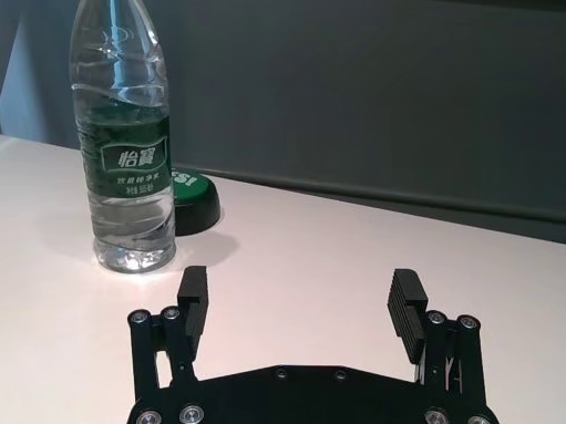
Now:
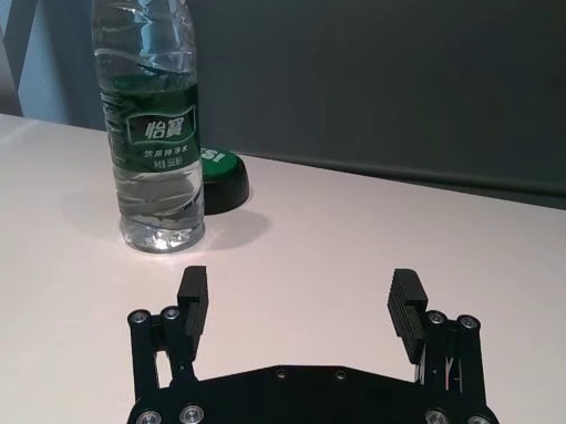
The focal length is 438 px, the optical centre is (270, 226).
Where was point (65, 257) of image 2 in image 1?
[39, 276]
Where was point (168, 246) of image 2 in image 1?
[140, 266]
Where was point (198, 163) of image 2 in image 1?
[170, 188]
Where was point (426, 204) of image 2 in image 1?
[389, 227]
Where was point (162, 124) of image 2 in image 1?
[134, 154]
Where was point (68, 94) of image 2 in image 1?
[47, 112]
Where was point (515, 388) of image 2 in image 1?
hidden
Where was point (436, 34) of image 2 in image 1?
[405, 64]
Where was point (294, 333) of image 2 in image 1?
[255, 351]
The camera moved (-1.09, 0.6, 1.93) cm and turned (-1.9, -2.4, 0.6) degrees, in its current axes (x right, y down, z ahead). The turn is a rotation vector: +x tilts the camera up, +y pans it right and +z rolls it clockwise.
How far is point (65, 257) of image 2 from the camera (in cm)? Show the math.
Same point in image 1: (39, 276)
Lens distortion: small
Without the rotation = (39, 276) rotated by (1.9, 2.4, -0.6) degrees = (63, 263)
Disparity in y = 263 − 257 = 6 px, too small to triangulate
Depth ≈ 30.8 cm
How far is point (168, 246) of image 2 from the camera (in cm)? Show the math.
Same point in image 1: (140, 266)
Lens distortion: small
Without the rotation = (140, 266) rotated by (1.9, 2.4, -0.6) degrees = (160, 252)
Disparity in x = 160 − 168 = -8 px, too small to triangulate
Depth ≈ 30.6 cm
